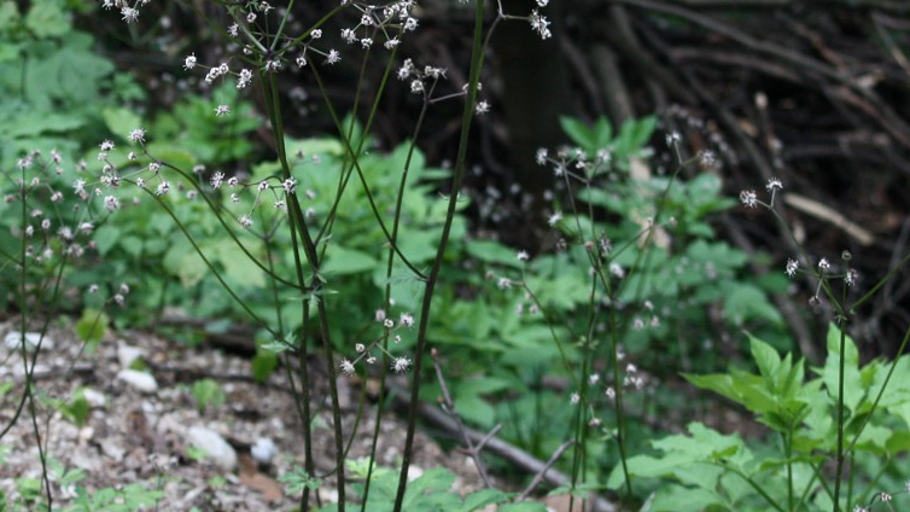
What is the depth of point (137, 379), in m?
3.881
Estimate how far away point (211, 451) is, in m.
3.600
